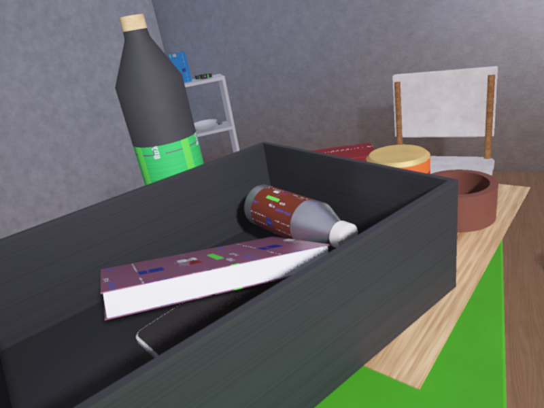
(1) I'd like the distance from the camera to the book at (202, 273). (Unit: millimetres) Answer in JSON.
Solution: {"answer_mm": 363}
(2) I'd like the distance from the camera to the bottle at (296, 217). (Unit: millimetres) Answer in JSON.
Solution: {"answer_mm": 468}
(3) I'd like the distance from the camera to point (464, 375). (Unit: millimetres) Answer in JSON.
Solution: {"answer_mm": 332}
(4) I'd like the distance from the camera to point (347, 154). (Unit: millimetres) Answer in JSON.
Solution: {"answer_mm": 660}
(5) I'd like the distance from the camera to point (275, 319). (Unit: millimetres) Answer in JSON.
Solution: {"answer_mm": 276}
